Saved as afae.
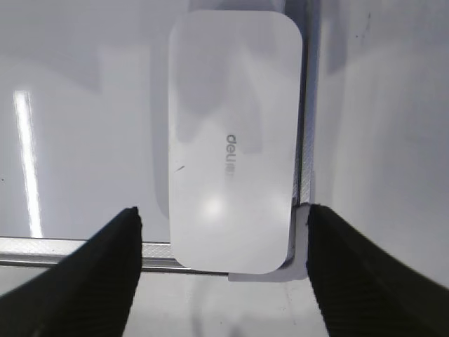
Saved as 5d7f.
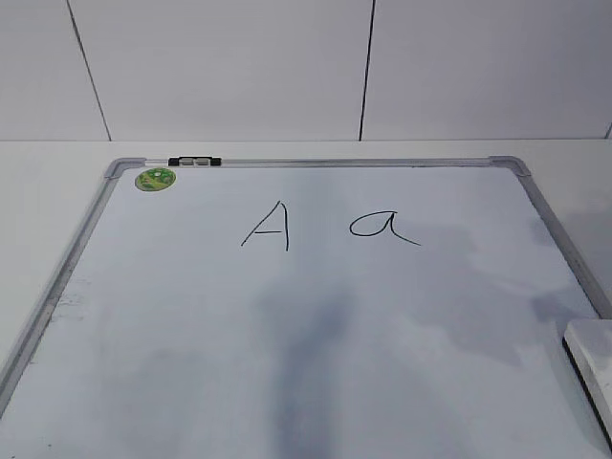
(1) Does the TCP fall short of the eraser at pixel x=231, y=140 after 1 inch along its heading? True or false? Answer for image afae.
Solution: true
